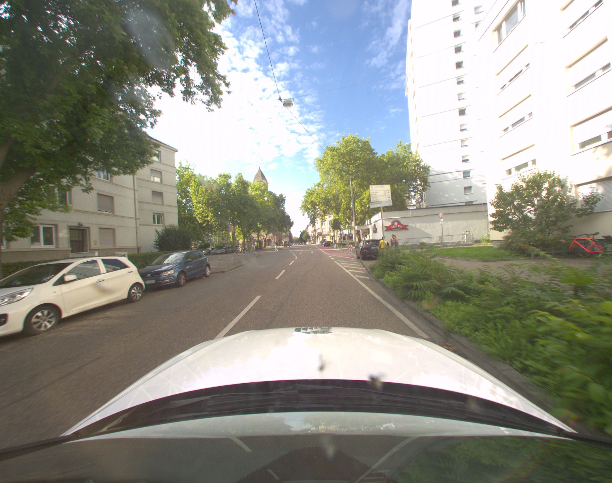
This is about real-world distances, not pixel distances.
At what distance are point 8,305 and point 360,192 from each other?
115ft

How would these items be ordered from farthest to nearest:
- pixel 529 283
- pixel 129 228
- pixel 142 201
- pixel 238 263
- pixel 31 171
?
pixel 142 201
pixel 129 228
pixel 238 263
pixel 31 171
pixel 529 283

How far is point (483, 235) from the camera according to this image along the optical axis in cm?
2578

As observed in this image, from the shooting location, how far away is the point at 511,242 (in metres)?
11.0

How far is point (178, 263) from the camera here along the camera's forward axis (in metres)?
9.29

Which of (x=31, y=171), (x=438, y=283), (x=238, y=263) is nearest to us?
(x=438, y=283)

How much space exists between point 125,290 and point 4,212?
5.24 metres

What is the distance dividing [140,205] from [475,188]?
51876 millimetres

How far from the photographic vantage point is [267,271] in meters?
12.4

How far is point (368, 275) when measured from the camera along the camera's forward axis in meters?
9.63

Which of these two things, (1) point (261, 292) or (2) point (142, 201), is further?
(2) point (142, 201)

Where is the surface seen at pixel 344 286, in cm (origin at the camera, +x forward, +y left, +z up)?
(751, -111, -151)

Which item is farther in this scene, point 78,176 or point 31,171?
point 78,176

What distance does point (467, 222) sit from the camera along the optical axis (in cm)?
2600

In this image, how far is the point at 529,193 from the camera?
1148cm

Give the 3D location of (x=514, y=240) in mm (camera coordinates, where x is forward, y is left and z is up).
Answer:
(10736, -9573, 1)

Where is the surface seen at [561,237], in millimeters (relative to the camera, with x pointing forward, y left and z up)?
(10460, -11453, 118)

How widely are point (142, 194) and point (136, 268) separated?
29.3 meters

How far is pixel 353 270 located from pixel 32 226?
13.7m

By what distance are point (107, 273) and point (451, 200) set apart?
47006mm

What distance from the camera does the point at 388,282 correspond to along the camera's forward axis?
6.53 metres

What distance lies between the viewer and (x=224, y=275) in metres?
11.9
